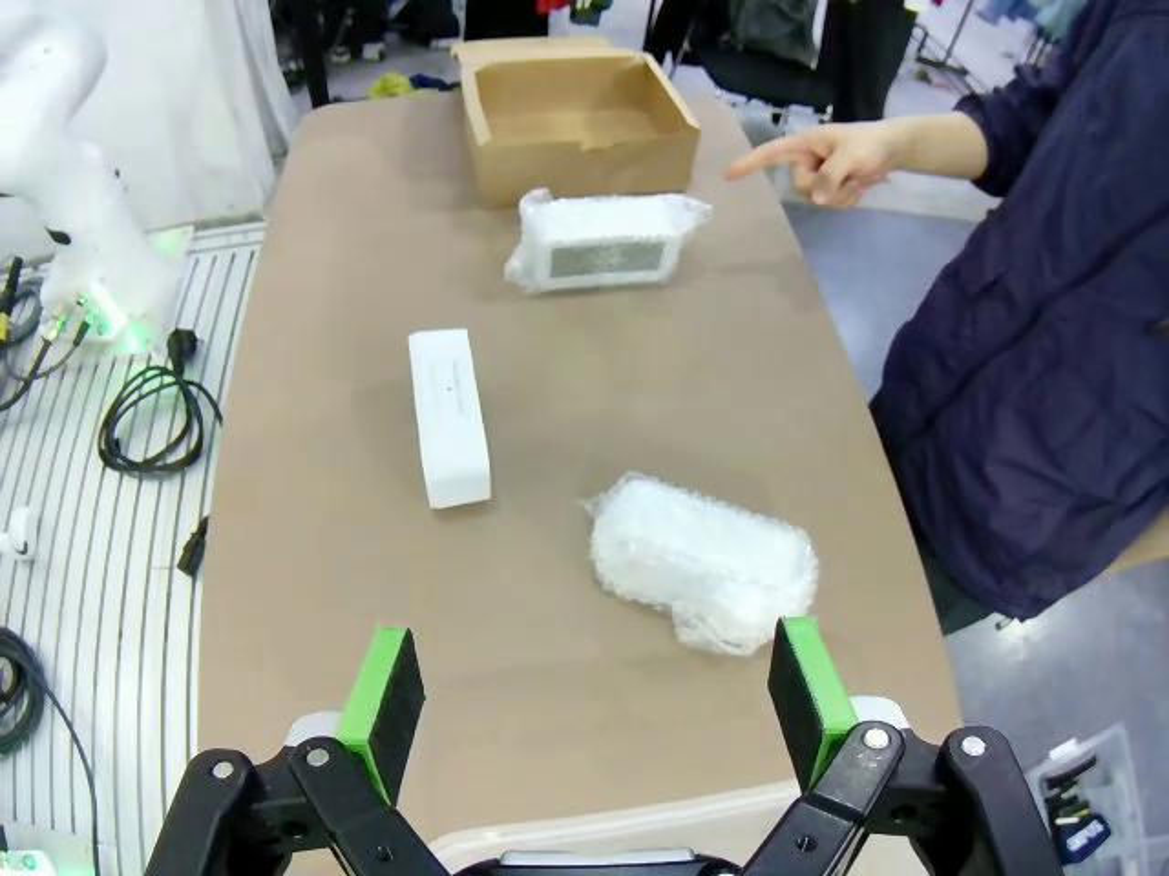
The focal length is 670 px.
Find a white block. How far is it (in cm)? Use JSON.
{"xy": [452, 437], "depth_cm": 46.8}
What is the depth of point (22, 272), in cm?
75.0
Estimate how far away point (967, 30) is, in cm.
348.0
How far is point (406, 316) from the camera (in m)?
0.609
